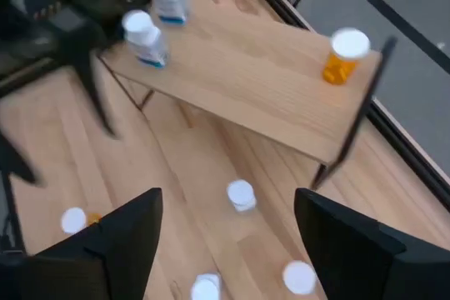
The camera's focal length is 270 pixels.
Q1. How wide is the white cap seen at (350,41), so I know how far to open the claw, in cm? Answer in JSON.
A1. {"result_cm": 4.6}

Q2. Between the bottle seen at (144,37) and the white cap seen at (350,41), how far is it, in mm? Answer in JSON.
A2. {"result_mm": 282}

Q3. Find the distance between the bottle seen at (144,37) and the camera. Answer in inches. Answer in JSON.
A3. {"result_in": 15.7}

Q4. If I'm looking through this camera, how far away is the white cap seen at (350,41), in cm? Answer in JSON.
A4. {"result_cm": 34.0}

